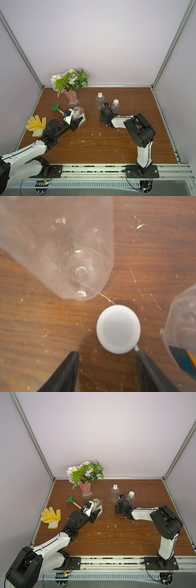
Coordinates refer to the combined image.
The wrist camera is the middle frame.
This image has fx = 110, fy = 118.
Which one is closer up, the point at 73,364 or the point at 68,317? point at 73,364
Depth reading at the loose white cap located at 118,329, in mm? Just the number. 103
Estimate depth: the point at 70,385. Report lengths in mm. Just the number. 80
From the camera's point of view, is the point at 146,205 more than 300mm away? No
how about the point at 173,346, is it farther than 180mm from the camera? No
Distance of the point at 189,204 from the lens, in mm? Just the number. 150
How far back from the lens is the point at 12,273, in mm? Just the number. 138
